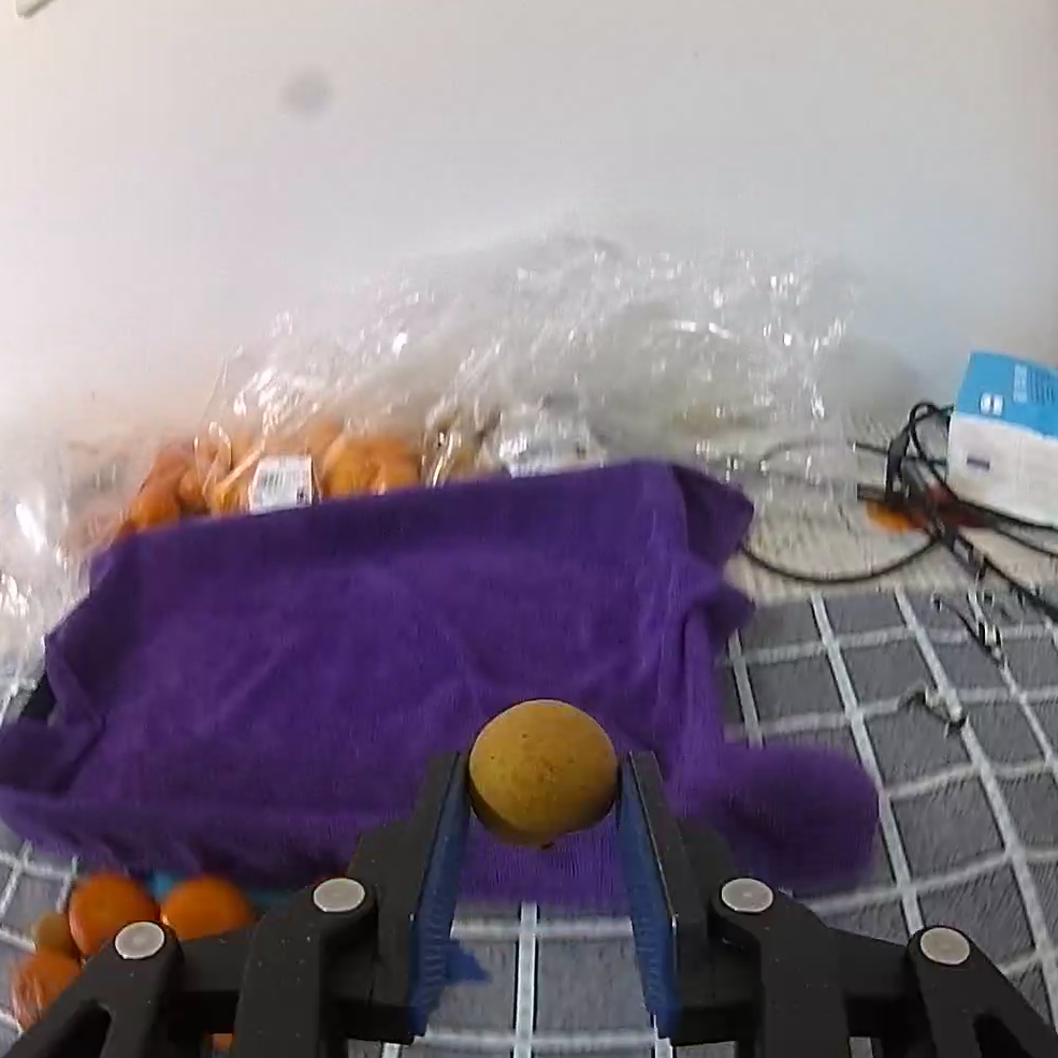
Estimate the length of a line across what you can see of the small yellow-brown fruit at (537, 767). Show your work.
Real size: about 2.5 cm
Edges: (509, 707), (570, 834)
Size in the image = sqrt((570 - 509)^2 + (834 - 707)^2) = 141 px
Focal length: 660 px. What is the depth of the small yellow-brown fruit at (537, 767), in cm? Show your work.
Distance from the camera = focal length * real size / size in the image = 660 * 2.5 / 141 = 11.7 cm
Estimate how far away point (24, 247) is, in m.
0.394
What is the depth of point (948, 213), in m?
0.351
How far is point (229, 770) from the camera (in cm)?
25.9
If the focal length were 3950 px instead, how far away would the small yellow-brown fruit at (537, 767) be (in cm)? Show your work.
Distance from the camera = focal length * real size / size in the image = 3950 * 2.5 / 141 = 70.0 cm
